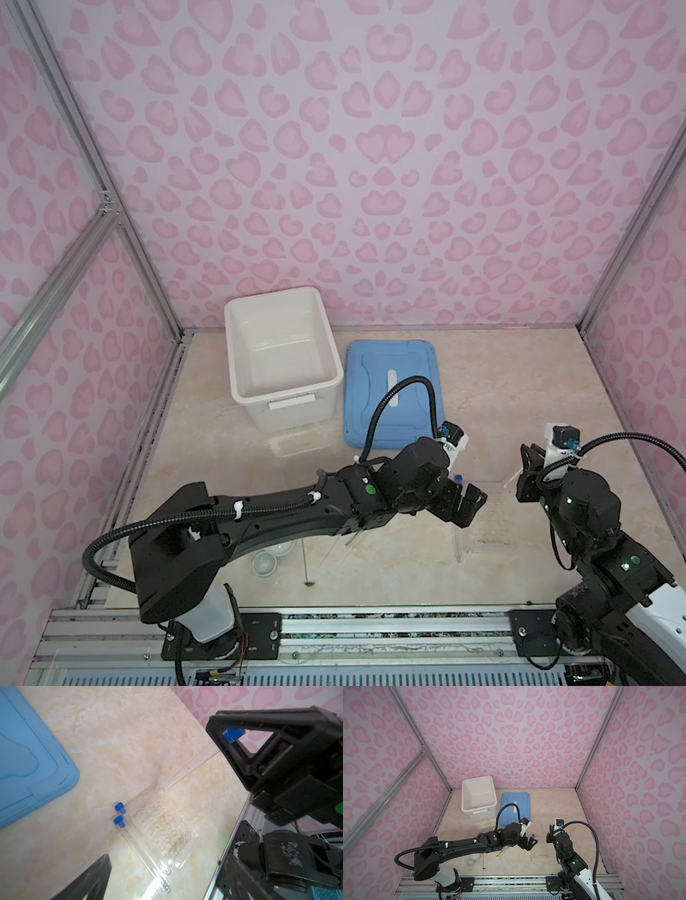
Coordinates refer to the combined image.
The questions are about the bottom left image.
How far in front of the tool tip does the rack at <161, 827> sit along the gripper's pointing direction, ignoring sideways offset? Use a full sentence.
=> The rack at <161, 827> lies ahead of the gripper tips, along the gripper axis, by 14.0 cm.
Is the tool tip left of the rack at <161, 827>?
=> nope
